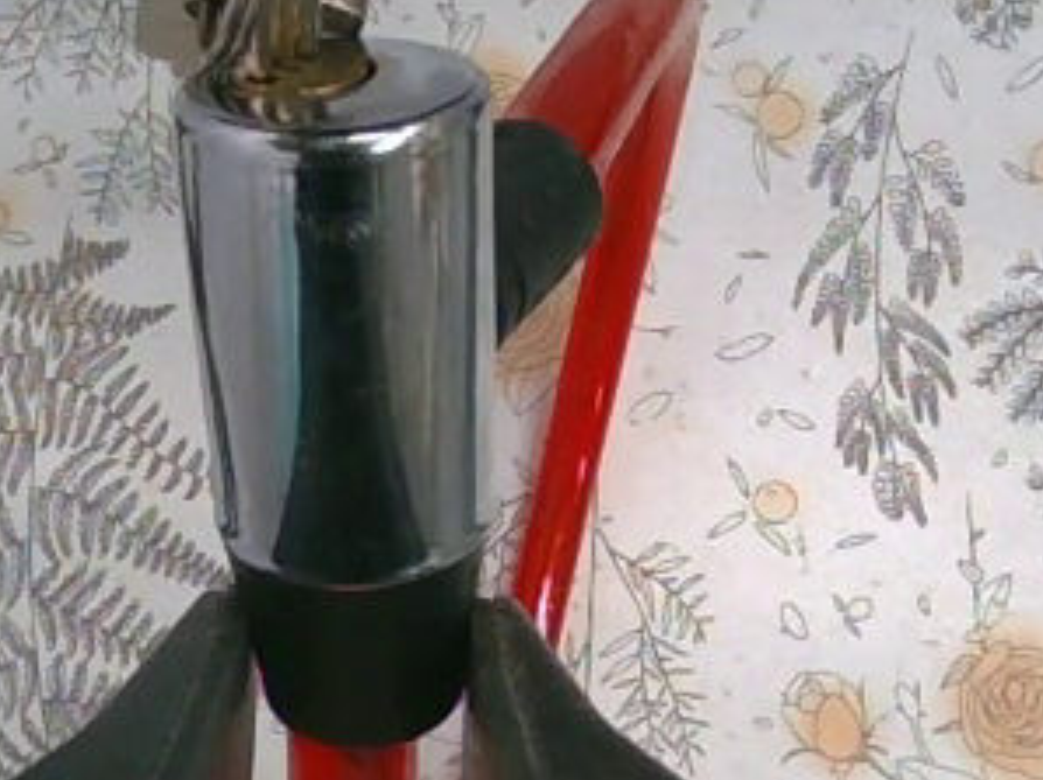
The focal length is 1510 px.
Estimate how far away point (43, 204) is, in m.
0.355
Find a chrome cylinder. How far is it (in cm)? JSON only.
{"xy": [330, 180], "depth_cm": 10.8}
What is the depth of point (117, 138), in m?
0.356
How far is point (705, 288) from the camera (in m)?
0.335
